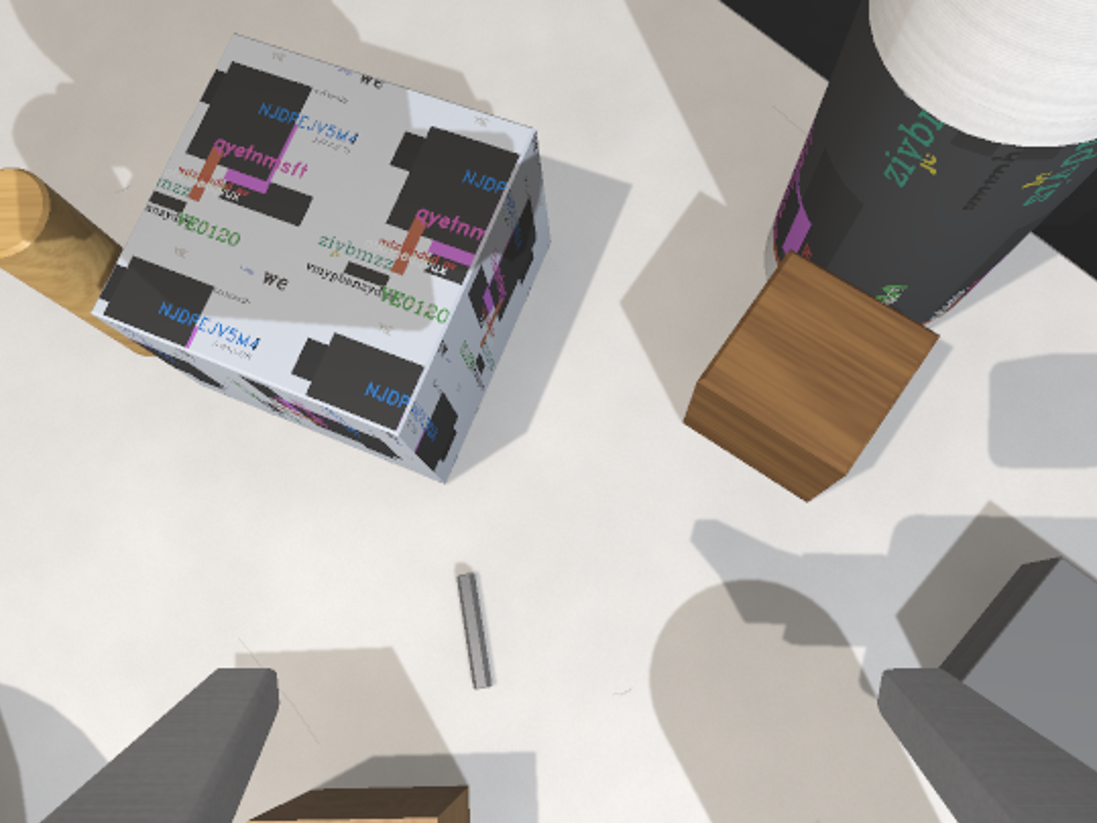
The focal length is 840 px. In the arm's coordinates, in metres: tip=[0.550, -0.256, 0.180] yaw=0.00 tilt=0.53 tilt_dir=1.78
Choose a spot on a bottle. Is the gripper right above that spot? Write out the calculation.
Bottle: pixel (961, 137)
Spot straight below the gripper: (594, 663)
Gap right in the picture: about 0.073 m
Gap up in the picture: about 0.101 m
Picture right, in the arm's axes = (cos(yaw), sin(yaw)) = (cos(0.00), sin(0.00)) = (1.000, 0.000)
Picture up, in the arm's axes = (-sin(yaw), cos(yaw)) = (0.000, 1.000)
Move = gap right * picture right + gap up * picture up = 0.073 * (1.000, 0.000) + 0.101 * (0.000, 1.000) = (0.073, 0.101) m
Target = tip + move = (0.550, -0.256) + (0.073, 0.101) = (0.623, -0.155) m
Length of the move = sqrt(0.073^2 + 0.101^2) = 0.125 m
Lined up (within 0.02 m)? 0.125 >= 0.02, so no
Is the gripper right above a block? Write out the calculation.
Block: pixel (1071, 671)
Spot straight below the gripper: (594, 663)
Gap right in the picture: about 0.125 m
Gap up in the picture: about -0.001 m
Picture right, in the arm's axes = (cos(yaw), sin(yaw)) = (cos(0.00), sin(0.00)) = (1.000, 0.000)
Picture up, in the arm's axes = (-sin(yaw), cos(yaw)) = (0.000, 1.000)
Move = gap right * picture right + gap up * picture up = 0.125 * (1.000, 0.000) + (-0.001) * (0.000, 1.000) = (0.125, -0.001) m
Target = tip + move = (0.550, -0.256) + (0.125, -0.001) = (0.675, -0.257) m
Length of the move = sqrt(0.125^2 + (-0.001)^2) = 0.125 m
Lined up (within 0.02 m)? 0.125 >= 0.02, so no
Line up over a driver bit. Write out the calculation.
Driver bit: pixel (475, 632)
Spot straight below the gripper: (594, 663)
Gap right in the picture: about -0.037 m
Gap up in the picture: about 0.010 m
Picture right, in the arm's axes = (cos(yaw), sin(yaw)) = (cos(0.00), sin(0.00)) = (1.000, 0.000)
Picture up, in the arm's axes = (-sin(yaw), cos(yaw)) = (0.000, 1.000)
Move = gap right * picture right + gap up * picture up = -0.037 * (1.000, 0.000) + 0.010 * (0.000, 1.000) = (-0.037, 0.010) m
Target = tip + move = (0.550, -0.256) + (-0.037, 0.010) = (0.513, -0.246) m
Length of the move = sqrt((-0.037)^2 + 0.010^2) = 0.038 m
Already lined up (within 0.02 m)? 0.038 >= 0.02, so no
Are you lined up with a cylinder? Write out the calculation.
Cylinder: pixel (41, 243)
Spot straight below the gripper: (594, 663)
Gap right in the picture: about -0.142 m
Gap up in the picture: about 0.109 m
Picture right, in the arm's axes = (cos(yaw), sin(yaw)) = (cos(0.00), sin(0.00)) = (1.000, 0.000)
Picture up, in the arm's axes = (-sin(yaw), cos(yaw)) = (0.000, 1.000)
Move = gap right * picture right + gap up * picture up = -0.142 * (1.000, 0.000) + 0.109 * (0.000, 1.000) = (-0.142, 0.109) m
Target = tip + move = (0.550, -0.256) + (-0.142, 0.109) = (0.408, -0.147) m
Length of the move = sqrt((-0.142)^2 + 0.109^2) = 0.179 m
Lined up (within 0.02 m)? 0.179 >= 0.02, so no
